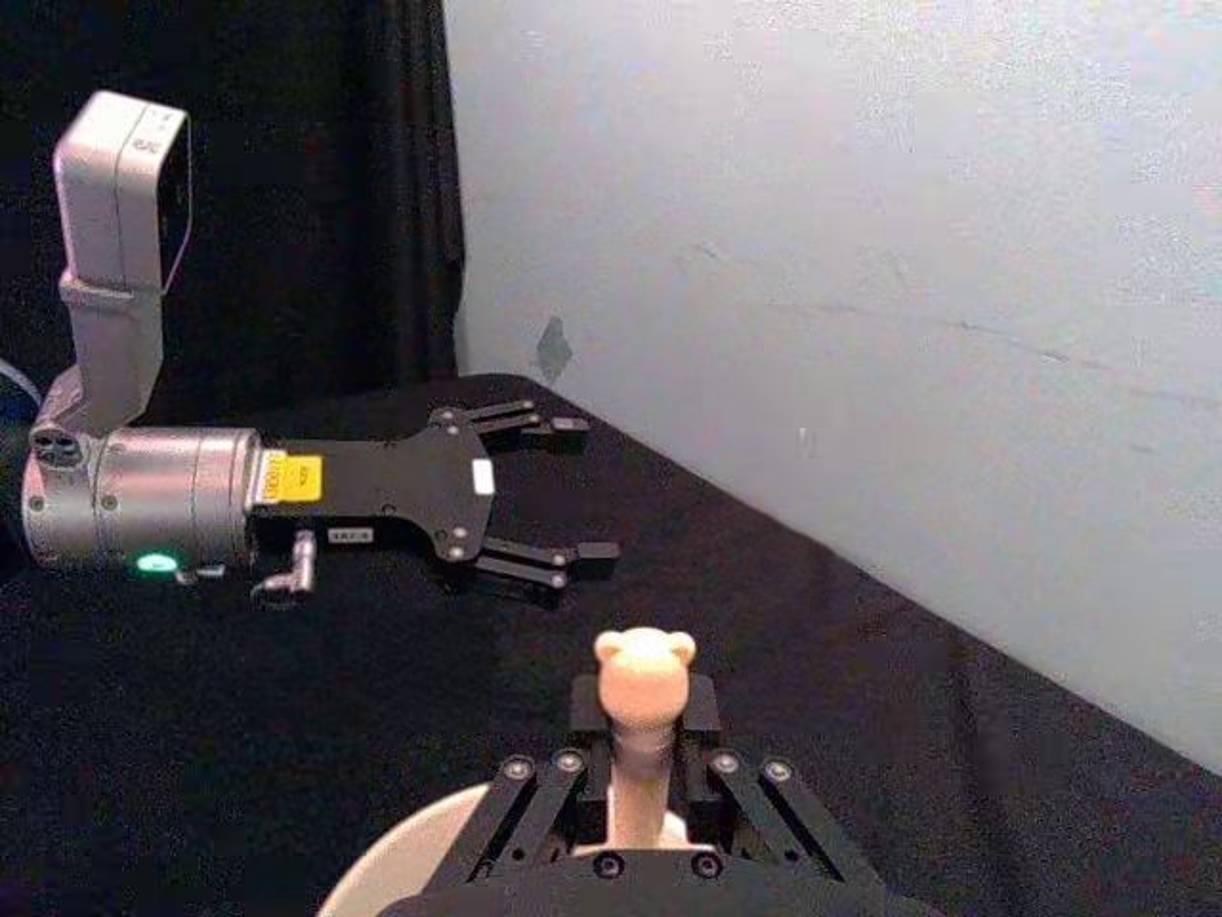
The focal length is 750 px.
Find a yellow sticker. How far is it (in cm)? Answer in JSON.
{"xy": [291, 478], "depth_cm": 30.6}
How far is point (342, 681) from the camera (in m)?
0.391
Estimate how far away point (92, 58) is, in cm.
69.3
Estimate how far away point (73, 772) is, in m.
0.326
